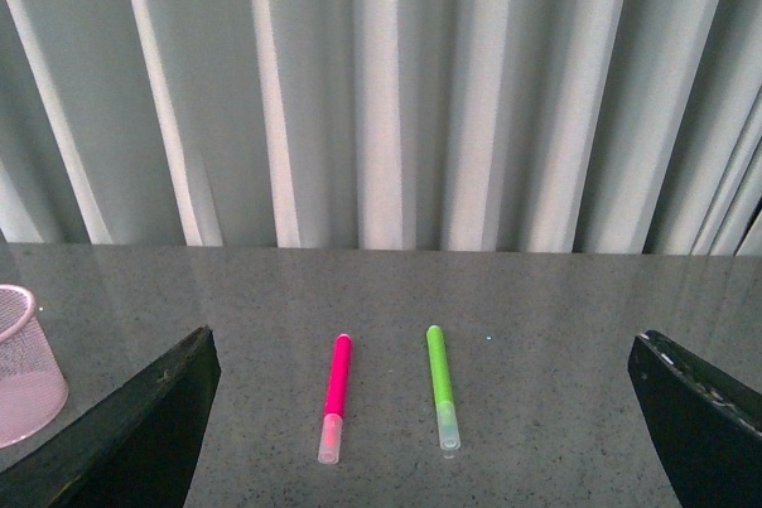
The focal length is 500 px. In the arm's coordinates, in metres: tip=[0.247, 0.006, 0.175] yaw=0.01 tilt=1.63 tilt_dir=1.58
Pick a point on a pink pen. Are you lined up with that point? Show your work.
Pink pen: pixel (343, 346)
Going straight down, the gripper lands: below the image
Gap right in the image ~ -0.045 m
Gap up in the image ~ 0.297 m
Image right, in the arm's axes = (cos(yaw), sin(yaw)) = (cos(0.01), sin(0.01)) = (1.000, 0.010)
Image up, in the arm's axes = (-sin(yaw), cos(yaw)) = (-0.010, 1.000)
Move = gap right * image right + gap up * image up = -0.045 * (1.000, 0.010) + 0.297 * (-0.010, 1.000) = (-0.048, 0.297) m
New position = tip + move = (0.247, 0.006) + (-0.048, 0.297) = (0.199, 0.303) m
Distance to move = sqrt((-0.048)**2 + 0.297**2) = 0.301 m
Lined up (within 0.02 m)? 0.301 >= 0.02, so no
